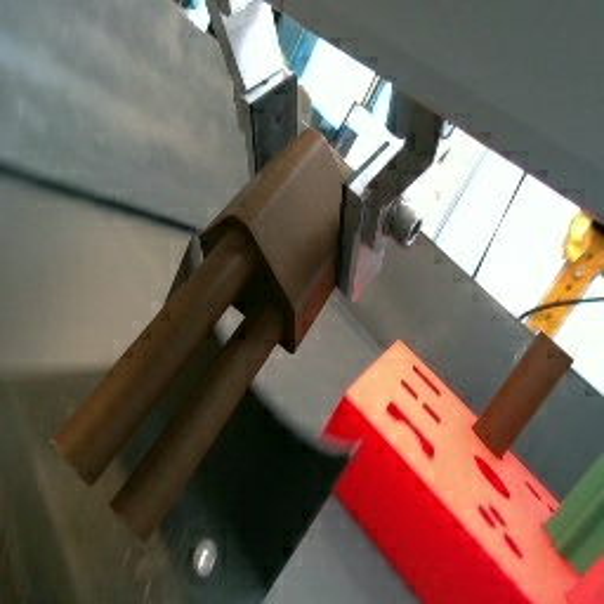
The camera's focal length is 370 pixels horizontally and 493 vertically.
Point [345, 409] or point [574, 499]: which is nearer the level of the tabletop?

Point [345, 409] is lower.

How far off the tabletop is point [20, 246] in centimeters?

Its height is 0.0 cm.

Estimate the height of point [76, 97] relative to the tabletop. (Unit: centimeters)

Its height is 5.3 cm.

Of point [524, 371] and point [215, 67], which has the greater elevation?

Point [215, 67] is higher.

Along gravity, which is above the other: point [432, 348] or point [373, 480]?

Point [432, 348] is higher.

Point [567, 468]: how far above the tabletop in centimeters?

Its height is 6.0 cm.

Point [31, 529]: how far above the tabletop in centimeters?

It's 0.0 cm up.

